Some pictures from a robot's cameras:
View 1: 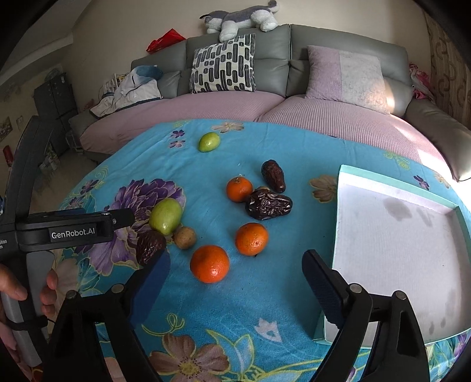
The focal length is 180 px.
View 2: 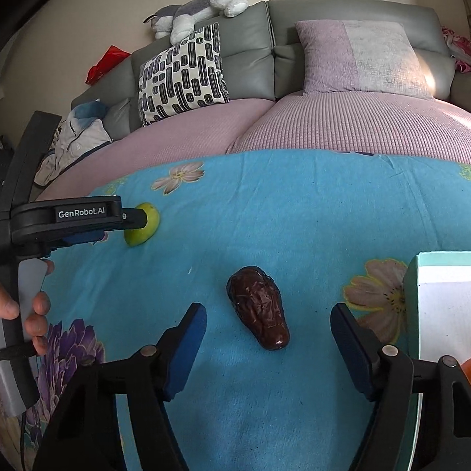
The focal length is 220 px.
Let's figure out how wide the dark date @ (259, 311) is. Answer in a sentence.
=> It's about 2.8 centimetres across.
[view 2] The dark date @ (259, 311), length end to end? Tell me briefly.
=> 5.4 centimetres.
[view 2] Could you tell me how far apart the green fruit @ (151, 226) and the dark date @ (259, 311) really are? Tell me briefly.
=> About 16.7 centimetres.
